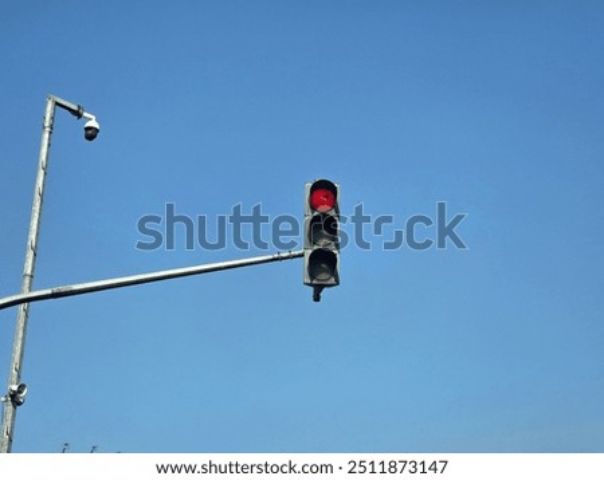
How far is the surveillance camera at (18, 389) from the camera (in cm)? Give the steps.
Endpoints: (8, 389), (27, 389)
Actual size ≈ 22.7 cm
Apparent size = 27 - 8 = 19 px
Focal length ≈ 810 px
Distance from the camera = focal length × actual size / apparent size = 810 × 22.7 / 19 = 967.7 cm
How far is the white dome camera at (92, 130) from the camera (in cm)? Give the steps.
Endpoints: (91, 119), (91, 141)
Actual size ≈ 33.3 cm
Apparent size = 141 - 119 = 22 px
Distance from the camera = focal length × actual size / apparent size = 810 × 33.3 / 22 = 1226.0 cm
